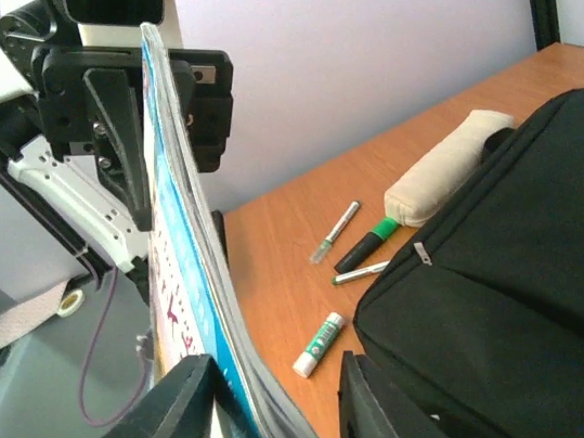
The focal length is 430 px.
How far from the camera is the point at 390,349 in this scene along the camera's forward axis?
1.257 feet

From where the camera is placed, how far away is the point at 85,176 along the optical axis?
1.739 ft

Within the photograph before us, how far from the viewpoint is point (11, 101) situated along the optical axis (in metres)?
0.456

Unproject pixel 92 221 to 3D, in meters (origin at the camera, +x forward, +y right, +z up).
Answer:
(0.523, -0.252, -0.004)

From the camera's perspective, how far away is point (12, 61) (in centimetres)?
32.9

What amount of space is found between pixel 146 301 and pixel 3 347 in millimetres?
520

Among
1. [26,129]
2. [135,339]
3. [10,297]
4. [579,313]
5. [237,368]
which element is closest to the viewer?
[237,368]

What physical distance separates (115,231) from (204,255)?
0.483 metres

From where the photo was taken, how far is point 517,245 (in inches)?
16.19

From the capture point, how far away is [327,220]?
0.694 metres

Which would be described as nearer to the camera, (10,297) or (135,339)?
(135,339)

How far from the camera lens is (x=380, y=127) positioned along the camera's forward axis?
885mm

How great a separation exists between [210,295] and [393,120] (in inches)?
33.57

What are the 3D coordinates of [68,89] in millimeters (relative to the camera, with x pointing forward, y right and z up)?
(207, -112, 65)

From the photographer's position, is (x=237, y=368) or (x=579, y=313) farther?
(x=579, y=313)

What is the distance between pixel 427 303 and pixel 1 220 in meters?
0.855

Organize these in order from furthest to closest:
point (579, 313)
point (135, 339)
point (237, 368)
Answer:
point (135, 339) → point (579, 313) → point (237, 368)

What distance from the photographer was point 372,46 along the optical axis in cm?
80.3

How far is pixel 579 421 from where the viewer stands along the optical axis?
0.289 m

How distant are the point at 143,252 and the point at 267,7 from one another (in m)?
0.477

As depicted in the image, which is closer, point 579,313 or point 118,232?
point 579,313

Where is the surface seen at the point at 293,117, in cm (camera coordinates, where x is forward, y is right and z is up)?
(84.3, 0.1, 19.9)

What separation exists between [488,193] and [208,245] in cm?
45.5
